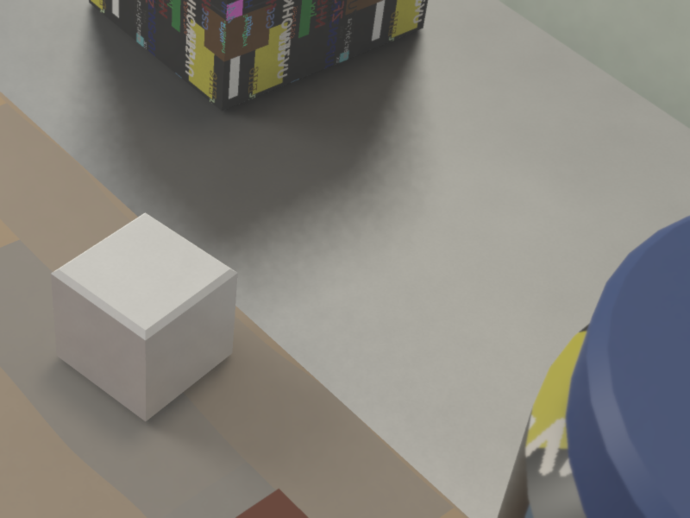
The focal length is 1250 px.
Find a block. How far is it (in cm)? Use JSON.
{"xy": [144, 314], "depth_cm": 28.9}
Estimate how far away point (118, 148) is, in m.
0.387
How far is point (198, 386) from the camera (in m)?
0.316
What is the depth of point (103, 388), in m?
0.309
